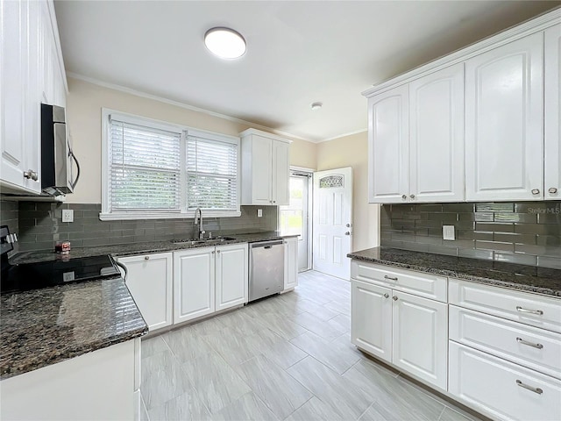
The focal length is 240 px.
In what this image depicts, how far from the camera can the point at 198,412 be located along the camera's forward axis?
159 centimetres

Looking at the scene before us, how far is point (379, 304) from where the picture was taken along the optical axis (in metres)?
1.99

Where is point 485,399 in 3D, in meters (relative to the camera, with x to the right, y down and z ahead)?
(1.26, 1.16, 1.47)

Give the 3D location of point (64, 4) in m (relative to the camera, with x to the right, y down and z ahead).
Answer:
(-1.48, -1.41, 1.64)

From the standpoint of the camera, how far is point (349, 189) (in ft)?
14.1

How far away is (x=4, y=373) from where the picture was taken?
0.62 meters

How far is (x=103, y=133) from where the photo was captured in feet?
8.70

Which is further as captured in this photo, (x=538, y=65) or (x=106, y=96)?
(x=106, y=96)

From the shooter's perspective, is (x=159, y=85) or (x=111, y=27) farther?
(x=159, y=85)

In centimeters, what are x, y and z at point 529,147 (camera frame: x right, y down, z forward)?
(160, -40, 154)

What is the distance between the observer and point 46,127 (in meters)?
1.19

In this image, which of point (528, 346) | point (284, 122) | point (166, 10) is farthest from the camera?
point (284, 122)

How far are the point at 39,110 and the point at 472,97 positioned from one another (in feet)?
8.80

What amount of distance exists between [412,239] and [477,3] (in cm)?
183

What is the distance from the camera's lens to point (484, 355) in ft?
4.83

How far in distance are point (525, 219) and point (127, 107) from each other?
3981 mm

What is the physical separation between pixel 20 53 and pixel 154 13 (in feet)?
3.61

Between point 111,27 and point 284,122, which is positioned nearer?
point 111,27

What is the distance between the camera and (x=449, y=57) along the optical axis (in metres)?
1.83

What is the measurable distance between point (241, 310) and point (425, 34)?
3.38m

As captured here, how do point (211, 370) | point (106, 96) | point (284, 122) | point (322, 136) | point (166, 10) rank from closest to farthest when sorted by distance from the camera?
1. point (166, 10)
2. point (211, 370)
3. point (106, 96)
4. point (284, 122)
5. point (322, 136)

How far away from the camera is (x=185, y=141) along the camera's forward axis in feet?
10.6

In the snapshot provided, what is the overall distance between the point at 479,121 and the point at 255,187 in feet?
8.64
